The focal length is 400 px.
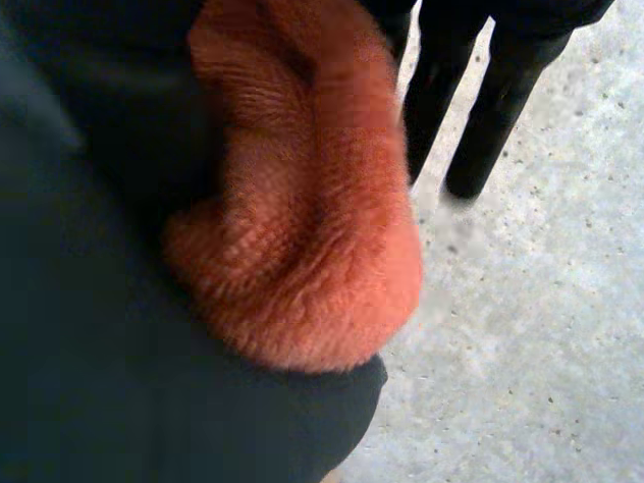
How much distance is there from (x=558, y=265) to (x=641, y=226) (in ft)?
0.375

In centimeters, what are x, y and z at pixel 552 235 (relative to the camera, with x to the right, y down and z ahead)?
(29.7, -0.7, 51.8)

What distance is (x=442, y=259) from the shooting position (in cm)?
52.5

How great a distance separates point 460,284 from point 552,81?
11.63 inches

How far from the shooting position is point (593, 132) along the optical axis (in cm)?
52.0

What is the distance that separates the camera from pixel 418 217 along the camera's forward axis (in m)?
0.530

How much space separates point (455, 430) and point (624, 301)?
26.9 cm

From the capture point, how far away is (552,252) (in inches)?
20.35

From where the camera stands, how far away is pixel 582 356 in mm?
509

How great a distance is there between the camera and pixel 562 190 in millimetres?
519

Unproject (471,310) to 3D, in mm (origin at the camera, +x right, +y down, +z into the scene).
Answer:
(193, 89, 520)

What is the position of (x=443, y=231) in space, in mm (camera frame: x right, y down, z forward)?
(159, -13, 526)

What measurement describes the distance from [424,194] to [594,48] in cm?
29.4

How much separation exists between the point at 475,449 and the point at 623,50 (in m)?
0.552

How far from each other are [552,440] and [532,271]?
0.703ft

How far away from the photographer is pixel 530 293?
1.695 ft

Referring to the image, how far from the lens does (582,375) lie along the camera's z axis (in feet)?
1.668

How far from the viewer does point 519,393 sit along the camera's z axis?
1.681ft
